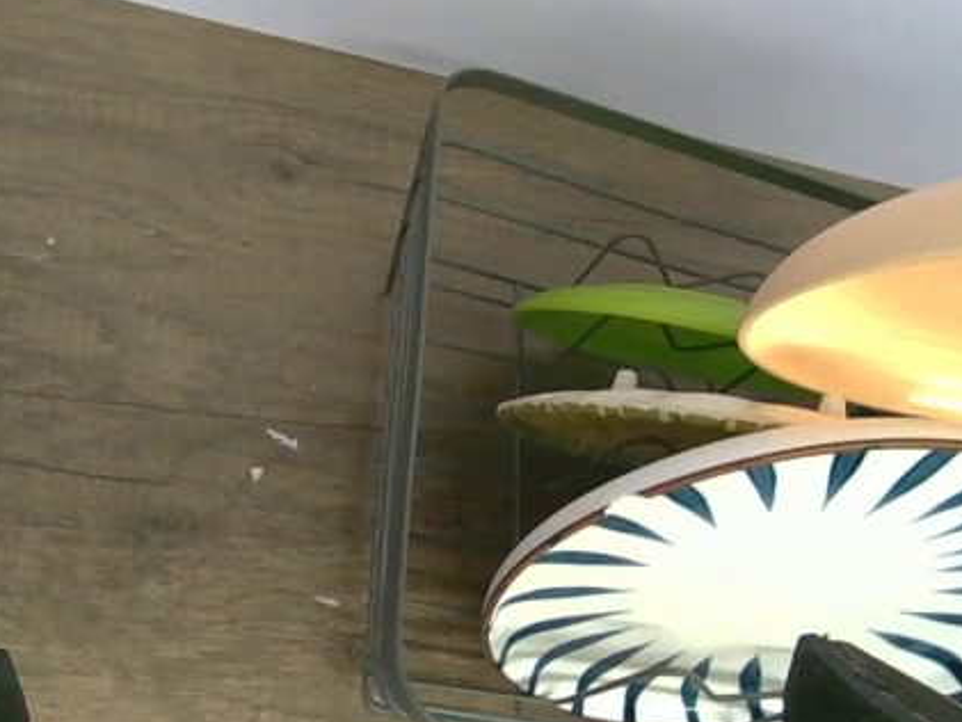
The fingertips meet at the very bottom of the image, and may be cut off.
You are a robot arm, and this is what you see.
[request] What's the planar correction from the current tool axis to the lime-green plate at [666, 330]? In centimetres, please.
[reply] Move the gripper 10.6 cm to the right and 6.2 cm down.
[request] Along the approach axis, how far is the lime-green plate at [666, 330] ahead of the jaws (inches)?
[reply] Looks like 10.1 in.
